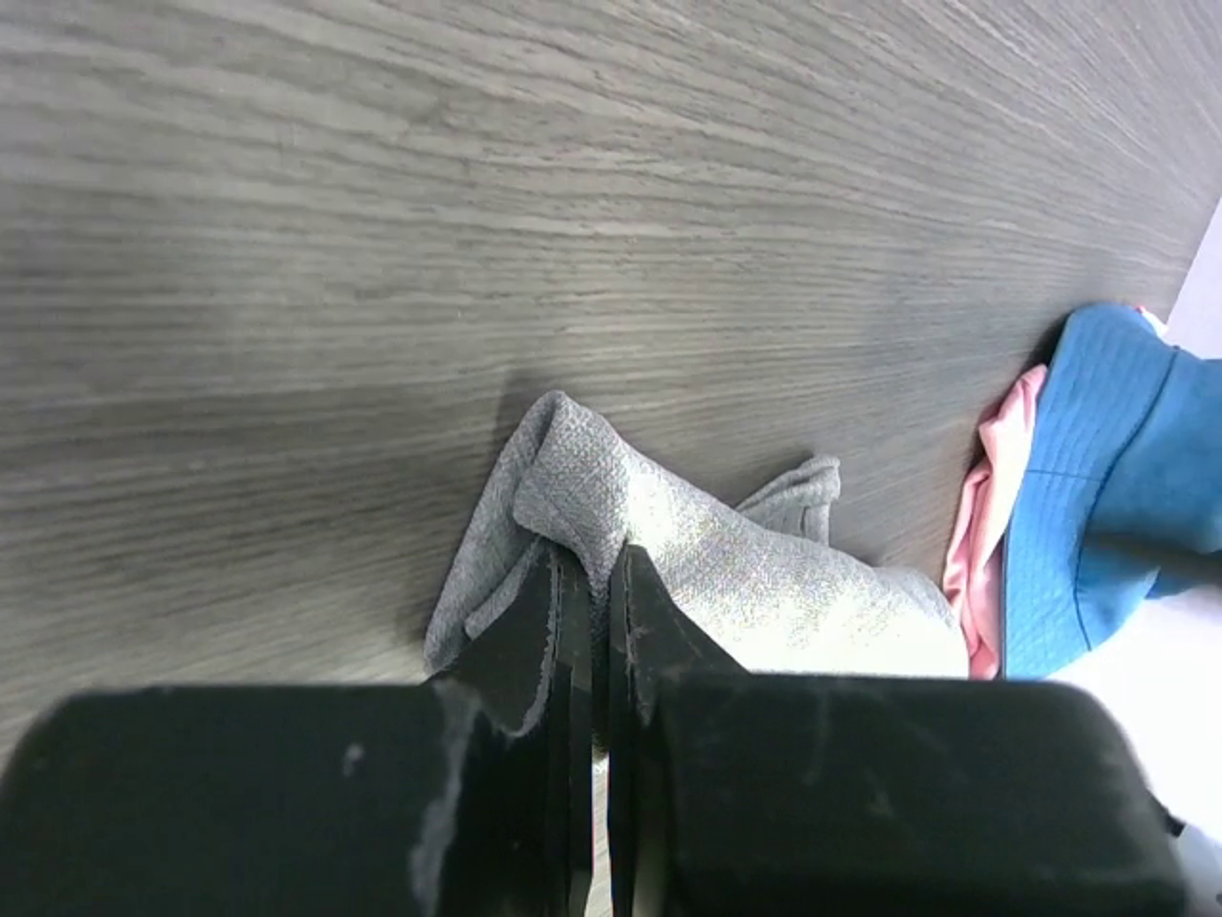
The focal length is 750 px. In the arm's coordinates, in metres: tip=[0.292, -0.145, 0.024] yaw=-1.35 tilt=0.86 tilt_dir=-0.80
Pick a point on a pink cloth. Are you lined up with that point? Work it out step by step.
Pink cloth: at (990, 488)
Where the gripper would land if lowered straight down: (547, 527)
Error right in the picture ≈ 0.268 m
Error up in the picture ≈ -0.090 m (as if seen from straight overhead; perspective puts the point's pixel above the landing spot)
Picture right, in the arm's axes = (cos(yaw), sin(yaw)) = (cos(-1.35), sin(-1.35)) = (0.219, -0.976)
Picture up, in the arm's axes = (-sin(yaw), cos(yaw)) = (0.976, 0.219)
Move = error right × picture right + error up × picture up = 0.268 × (0.219, -0.976) + (-0.090) × (0.976, 0.219) = (-0.029, -0.281) m
Goal = tip + move = (0.292, -0.145) + (-0.029, -0.281) = (0.263, -0.426) m
Distance to move = √((-0.029)² + (-0.281)²) = 0.282 m
Lined up (within 0.02 m)? 0.282 ≥ 0.02, so no
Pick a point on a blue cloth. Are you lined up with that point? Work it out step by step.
Blue cloth: at (1127, 449)
Where the gripper would land if lowered straight down: (547, 527)
Error right in the picture ≈ 0.325 m
Error up in the picture ≈ -0.075 m (as if seen from straight overhead; perspective puts the point's pixel above the landing spot)
Picture right, in the arm's axes = (cos(yaw), sin(yaw)) = (cos(-1.35), sin(-1.35)) = (0.219, -0.976)
Picture up, in the arm's axes = (-sin(yaw), cos(yaw)) = (0.976, 0.219)
Move = error right × picture right + error up × picture up = 0.325 × (0.219, -0.976) + (-0.075) × (0.976, 0.219) = (-0.002, -0.334) m
Goal = tip + move = (0.292, -0.145) + (-0.002, -0.334) = (0.290, -0.479) m
Distance to move = √((-0.002)² + (-0.334)²) = 0.334 m
Lined up (within 0.02 m)? 0.334 ≥ 0.02, so no
